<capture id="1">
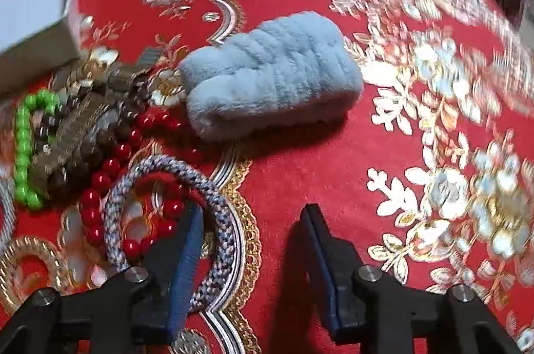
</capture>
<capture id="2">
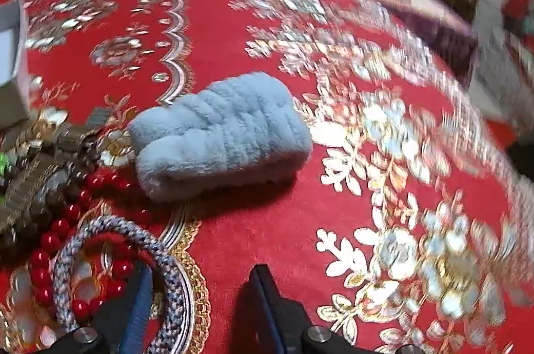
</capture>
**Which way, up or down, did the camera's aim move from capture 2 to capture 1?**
down

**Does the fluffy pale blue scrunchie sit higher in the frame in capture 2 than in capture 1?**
no

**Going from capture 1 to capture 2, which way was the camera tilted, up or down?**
up

